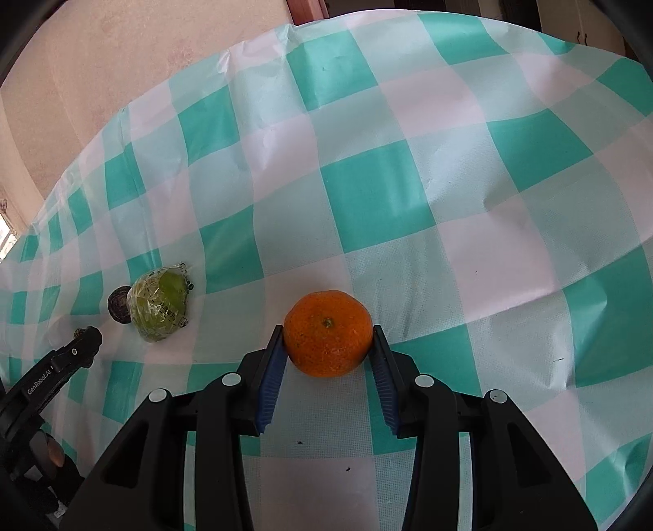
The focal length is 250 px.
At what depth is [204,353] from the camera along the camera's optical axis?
152 millimetres

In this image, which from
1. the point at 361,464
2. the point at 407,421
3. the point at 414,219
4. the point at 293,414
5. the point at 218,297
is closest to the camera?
the point at 407,421

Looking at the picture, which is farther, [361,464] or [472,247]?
[472,247]

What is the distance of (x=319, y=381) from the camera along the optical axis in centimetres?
12.5

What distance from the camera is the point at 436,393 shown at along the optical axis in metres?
0.068

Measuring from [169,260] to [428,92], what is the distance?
0.843 feet

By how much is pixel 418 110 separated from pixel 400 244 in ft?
0.307

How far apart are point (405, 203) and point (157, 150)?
0.718 feet

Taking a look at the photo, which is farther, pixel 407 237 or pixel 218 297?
pixel 218 297

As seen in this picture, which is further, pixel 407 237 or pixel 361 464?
pixel 407 237

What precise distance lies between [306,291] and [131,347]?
176 mm

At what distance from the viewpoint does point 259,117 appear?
0.166 meters

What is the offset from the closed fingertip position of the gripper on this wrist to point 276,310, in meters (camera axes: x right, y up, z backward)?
(-0.034, 0.012, -0.029)

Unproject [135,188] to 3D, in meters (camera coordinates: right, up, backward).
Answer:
(-0.190, 0.082, -0.184)

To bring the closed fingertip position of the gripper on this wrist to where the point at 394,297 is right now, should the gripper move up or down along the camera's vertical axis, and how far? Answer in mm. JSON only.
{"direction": "up", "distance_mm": 22}

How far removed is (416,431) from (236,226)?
0.180 meters

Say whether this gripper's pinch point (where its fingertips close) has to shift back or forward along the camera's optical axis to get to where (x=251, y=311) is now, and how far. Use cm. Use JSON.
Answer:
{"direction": "forward", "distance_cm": 3.4}

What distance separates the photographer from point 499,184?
0.126 metres

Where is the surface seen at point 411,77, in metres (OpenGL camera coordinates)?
(0.062, 0.143, -0.138)

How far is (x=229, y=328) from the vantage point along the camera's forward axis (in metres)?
0.160

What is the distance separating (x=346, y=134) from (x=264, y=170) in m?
0.068

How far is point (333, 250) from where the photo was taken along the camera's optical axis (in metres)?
0.157

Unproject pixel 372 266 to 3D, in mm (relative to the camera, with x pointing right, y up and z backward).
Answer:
(26, 3, -148)

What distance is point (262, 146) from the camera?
0.174 m

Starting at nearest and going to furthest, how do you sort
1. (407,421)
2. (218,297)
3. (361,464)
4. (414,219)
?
(407,421) < (361,464) < (414,219) < (218,297)

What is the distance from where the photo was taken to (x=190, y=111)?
0.540ft

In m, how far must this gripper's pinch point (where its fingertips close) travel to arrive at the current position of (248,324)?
0.060
